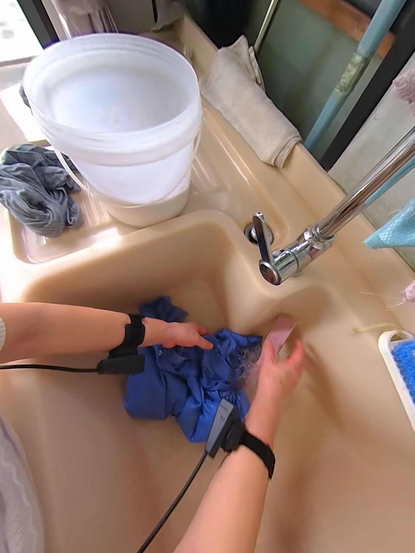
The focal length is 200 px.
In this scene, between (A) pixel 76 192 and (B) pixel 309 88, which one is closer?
(A) pixel 76 192

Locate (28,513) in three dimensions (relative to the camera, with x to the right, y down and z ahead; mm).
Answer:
(-157, 208, 172)

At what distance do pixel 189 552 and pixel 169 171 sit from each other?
42.9 centimetres

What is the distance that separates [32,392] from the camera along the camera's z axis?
27.5 cm

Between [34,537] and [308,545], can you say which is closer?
[34,537]

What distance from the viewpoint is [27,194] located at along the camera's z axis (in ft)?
1.046

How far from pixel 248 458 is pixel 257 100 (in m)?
0.632

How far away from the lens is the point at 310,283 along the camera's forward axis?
337 millimetres

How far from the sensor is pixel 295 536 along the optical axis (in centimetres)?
33.2

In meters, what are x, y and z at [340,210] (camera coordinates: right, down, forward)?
(0.149, -0.074, 0.219)

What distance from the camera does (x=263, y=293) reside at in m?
0.338

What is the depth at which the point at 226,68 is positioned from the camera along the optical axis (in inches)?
18.42

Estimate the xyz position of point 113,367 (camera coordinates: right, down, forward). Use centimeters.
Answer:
(-15.4, 15.0, 32.2)

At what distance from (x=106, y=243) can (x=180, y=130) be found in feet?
0.795

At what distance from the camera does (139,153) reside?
0.759 feet

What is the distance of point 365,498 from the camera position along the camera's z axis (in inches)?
13.00

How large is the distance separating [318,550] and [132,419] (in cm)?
37.4

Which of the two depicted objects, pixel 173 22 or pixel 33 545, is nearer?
pixel 33 545

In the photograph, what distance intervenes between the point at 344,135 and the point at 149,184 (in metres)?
0.313

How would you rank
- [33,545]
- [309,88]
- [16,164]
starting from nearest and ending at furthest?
[33,545] → [16,164] → [309,88]

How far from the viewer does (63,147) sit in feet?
0.750

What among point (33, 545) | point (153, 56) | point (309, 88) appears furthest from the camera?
point (309, 88)

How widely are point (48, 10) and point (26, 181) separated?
77.1cm
